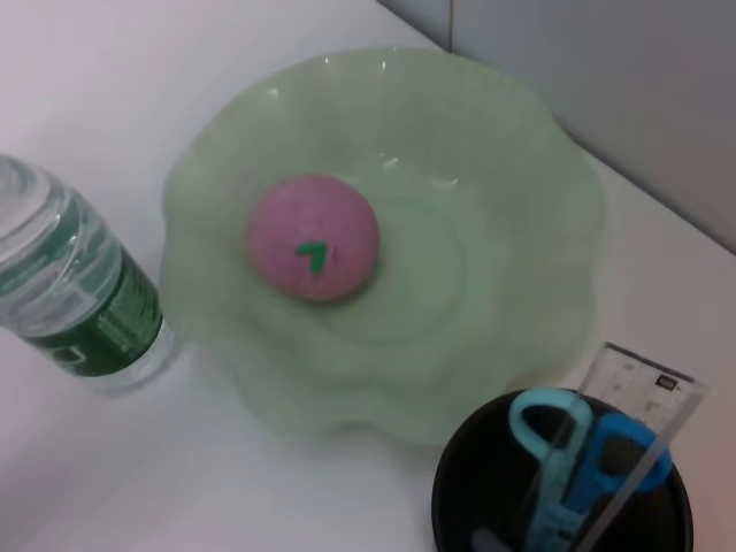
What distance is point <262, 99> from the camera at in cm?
37.4
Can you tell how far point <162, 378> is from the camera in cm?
36.3
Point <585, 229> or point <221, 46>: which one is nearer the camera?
point <585, 229>
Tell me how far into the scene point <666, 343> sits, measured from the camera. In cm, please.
35.5
